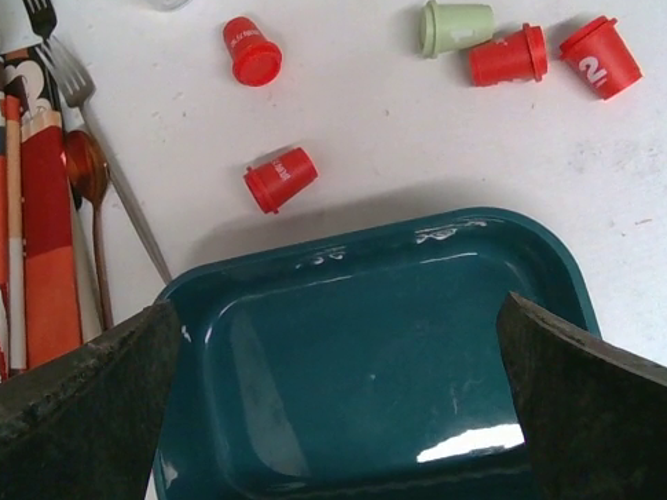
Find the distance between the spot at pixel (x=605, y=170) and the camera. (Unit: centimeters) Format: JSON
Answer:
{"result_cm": 33.7}
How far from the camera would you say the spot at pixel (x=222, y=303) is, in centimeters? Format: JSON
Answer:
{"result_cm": 36.7}
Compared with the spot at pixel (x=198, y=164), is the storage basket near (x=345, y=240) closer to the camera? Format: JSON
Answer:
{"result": true}
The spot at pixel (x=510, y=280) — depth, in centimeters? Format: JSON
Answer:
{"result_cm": 33.7}
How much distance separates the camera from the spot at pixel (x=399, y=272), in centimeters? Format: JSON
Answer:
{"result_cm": 34.8}
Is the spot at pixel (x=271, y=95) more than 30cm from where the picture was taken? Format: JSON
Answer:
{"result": true}
